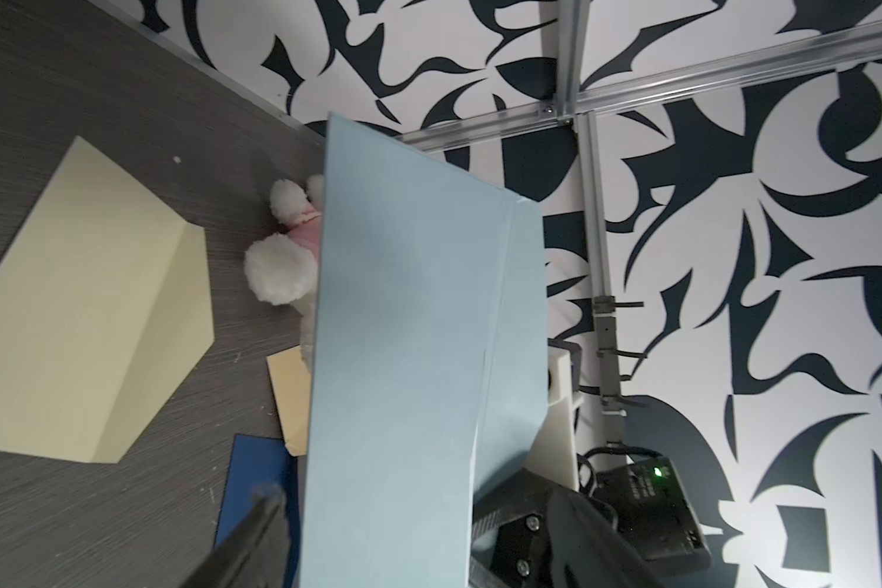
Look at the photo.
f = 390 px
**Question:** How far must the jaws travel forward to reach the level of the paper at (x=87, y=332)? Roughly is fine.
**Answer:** 203 millimetres

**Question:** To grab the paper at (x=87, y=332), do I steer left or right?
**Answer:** left

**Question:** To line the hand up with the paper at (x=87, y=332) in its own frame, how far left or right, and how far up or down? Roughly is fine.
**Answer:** 258 millimetres to the left and 77 millimetres down

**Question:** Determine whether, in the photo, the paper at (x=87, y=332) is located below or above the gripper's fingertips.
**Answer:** above

